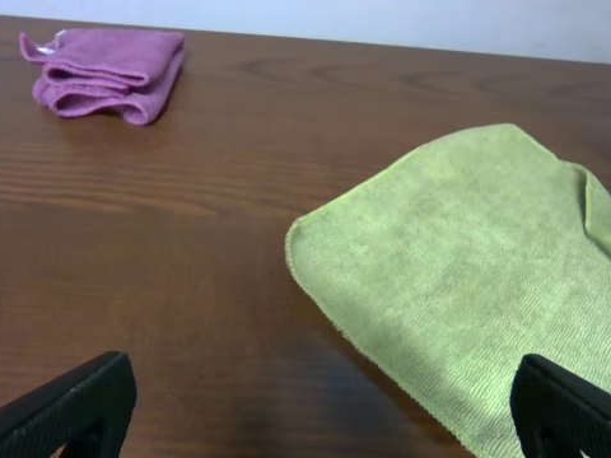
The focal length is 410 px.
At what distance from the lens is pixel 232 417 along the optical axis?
21.5 centimetres

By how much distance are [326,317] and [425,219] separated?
12.6cm

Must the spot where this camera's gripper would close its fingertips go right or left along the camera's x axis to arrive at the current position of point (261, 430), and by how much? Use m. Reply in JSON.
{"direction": "left", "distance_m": 0.025}

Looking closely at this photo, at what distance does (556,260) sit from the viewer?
12.14 inches

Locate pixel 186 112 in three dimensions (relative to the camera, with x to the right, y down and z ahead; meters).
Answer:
(-0.118, -0.116, 0.416)

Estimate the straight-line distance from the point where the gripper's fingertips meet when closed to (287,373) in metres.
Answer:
0.147

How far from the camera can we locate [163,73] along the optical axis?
1.384 feet

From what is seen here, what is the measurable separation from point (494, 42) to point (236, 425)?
0.622 meters

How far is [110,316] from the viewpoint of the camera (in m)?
0.252

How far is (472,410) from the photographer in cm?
22.4

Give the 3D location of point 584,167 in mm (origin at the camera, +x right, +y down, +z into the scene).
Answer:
(275, -61, 393)

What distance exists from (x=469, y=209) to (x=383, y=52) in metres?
0.314

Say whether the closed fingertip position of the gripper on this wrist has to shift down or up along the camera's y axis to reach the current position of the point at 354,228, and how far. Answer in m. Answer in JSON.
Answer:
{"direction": "up", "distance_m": 0.034}

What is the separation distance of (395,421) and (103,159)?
304 mm

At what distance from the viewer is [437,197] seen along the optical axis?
34.9 cm

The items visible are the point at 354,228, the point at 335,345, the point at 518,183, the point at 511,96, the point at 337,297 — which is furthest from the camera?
the point at 511,96

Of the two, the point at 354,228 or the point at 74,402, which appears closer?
the point at 74,402

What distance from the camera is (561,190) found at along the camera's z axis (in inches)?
14.60

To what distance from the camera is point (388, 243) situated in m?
0.308

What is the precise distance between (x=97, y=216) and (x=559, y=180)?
15.86 inches

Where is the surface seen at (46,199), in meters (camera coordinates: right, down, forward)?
(-0.196, -0.023, 0.318)

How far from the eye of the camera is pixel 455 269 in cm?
29.5

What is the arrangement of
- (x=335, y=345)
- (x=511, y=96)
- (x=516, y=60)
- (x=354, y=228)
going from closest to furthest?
1. (x=335, y=345)
2. (x=354, y=228)
3. (x=511, y=96)
4. (x=516, y=60)

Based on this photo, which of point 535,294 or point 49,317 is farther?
point 535,294

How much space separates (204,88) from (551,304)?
0.389 meters

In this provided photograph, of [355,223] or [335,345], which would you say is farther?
[355,223]

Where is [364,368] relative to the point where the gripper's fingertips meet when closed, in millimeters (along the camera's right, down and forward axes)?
(32, 47, 143)
